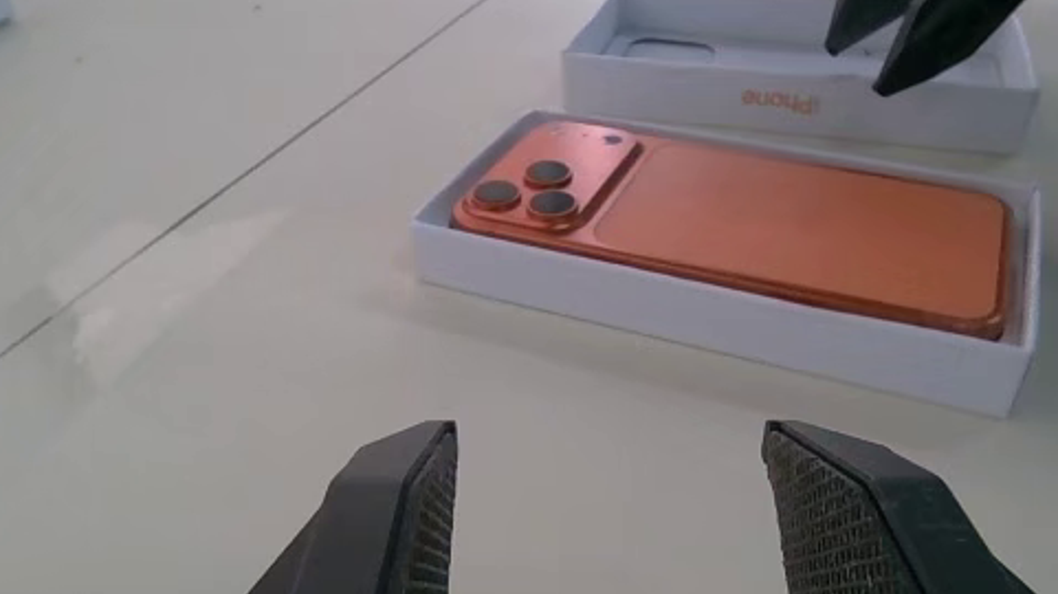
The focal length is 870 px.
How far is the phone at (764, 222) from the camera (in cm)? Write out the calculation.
Physical span: about 15.7 cm
Edges: (488, 170), (1006, 269)
Apparent span = sqrt((1006 - 488)^2 + (269 - 170)^2) = 527 px
Depth = focal length * physical span / apparent span = 870 * 15.7 / 527 = 25.9 cm
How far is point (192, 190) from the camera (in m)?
0.335
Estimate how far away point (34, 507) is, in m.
0.215
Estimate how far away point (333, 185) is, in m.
0.332
